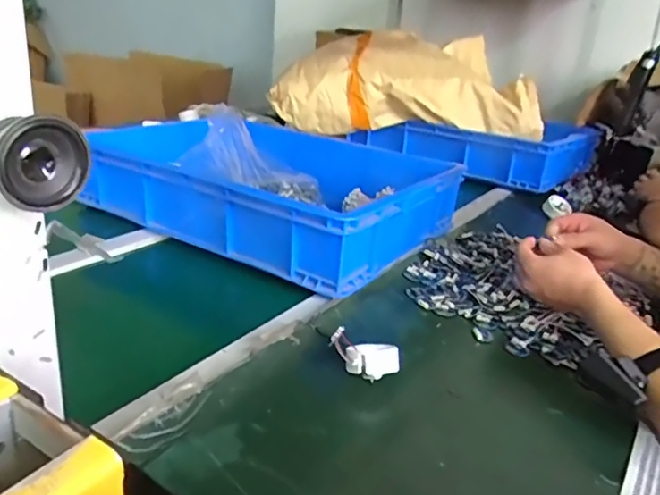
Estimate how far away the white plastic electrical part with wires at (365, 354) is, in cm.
59.5
